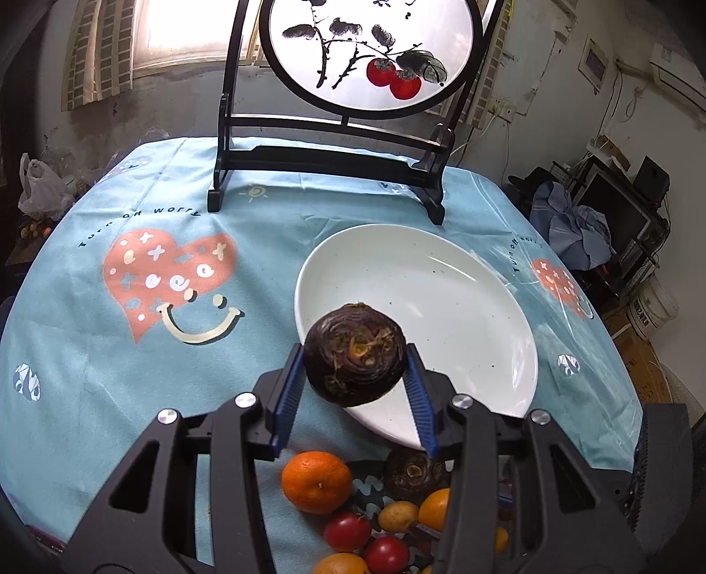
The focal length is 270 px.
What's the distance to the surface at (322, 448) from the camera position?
I'd estimate 16.5 centimeters.
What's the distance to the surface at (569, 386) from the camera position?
I'd estimate 23.3 centimeters.
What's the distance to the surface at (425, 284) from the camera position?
I'd estimate 30.7 centimeters.
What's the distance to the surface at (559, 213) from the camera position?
I'd estimate 88.1 centimeters.
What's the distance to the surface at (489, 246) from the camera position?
I'd estimate 40.5 centimeters.
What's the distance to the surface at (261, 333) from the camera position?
I'd estimate 22.0 centimeters.
